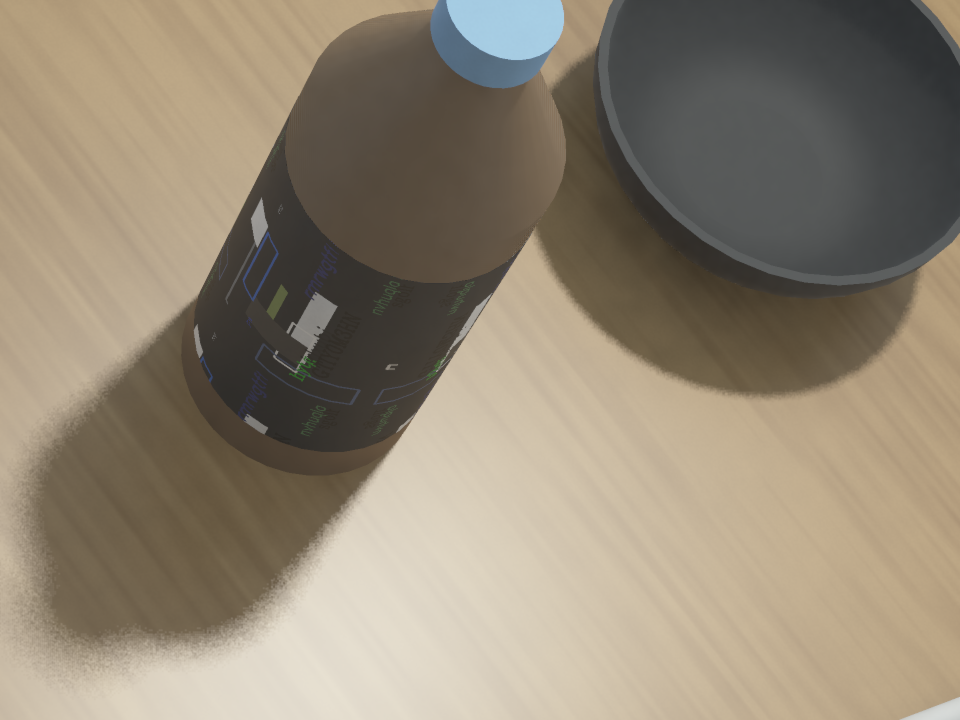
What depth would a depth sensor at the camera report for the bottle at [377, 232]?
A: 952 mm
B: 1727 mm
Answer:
A
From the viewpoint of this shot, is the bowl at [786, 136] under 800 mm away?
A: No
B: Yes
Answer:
A
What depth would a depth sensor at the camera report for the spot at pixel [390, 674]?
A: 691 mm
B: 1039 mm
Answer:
B
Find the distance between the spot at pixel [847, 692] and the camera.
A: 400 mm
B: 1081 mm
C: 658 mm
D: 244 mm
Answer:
B
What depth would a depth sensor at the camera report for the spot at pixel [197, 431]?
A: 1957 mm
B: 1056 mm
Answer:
B
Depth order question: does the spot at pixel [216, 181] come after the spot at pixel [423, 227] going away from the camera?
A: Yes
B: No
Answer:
A
